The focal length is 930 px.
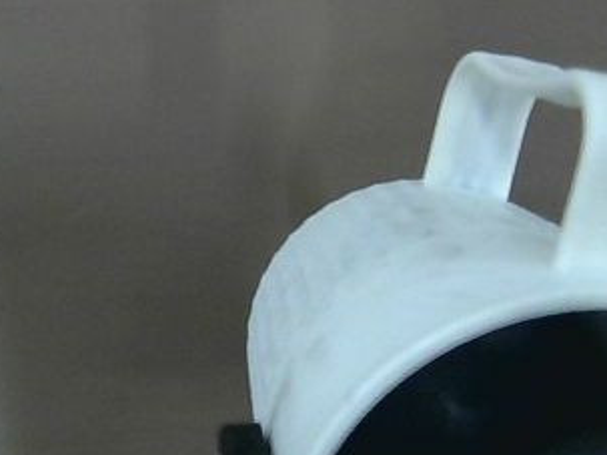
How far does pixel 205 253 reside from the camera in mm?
253

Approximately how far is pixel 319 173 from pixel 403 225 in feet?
0.208

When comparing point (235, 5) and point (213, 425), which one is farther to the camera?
point (213, 425)

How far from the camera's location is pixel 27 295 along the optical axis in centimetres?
25.0

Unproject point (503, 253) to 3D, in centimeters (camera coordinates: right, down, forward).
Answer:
(3.2, 0.4, 15.7)

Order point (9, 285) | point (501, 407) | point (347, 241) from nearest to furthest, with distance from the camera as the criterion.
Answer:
point (347, 241) < point (501, 407) < point (9, 285)

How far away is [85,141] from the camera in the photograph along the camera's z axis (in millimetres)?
242

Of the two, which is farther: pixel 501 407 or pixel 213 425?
pixel 213 425

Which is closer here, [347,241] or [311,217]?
[347,241]

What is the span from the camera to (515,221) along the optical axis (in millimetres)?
186

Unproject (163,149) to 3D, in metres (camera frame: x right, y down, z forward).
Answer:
(-0.037, -0.021, 0.245)

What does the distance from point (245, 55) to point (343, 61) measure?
2.6cm

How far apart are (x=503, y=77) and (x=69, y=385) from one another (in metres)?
0.142

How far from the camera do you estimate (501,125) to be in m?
0.223

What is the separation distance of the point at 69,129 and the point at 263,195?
0.181 feet

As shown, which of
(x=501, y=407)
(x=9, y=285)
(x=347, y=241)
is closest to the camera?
(x=347, y=241)

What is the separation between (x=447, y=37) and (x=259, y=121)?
53 millimetres

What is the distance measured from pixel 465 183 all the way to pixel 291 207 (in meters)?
0.051

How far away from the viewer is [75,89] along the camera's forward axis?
0.783 ft

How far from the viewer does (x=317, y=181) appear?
0.252 meters

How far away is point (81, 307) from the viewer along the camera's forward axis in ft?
0.827

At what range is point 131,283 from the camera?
0.252 m

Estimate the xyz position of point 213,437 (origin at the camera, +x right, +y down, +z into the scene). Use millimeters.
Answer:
(-26, 60, 266)
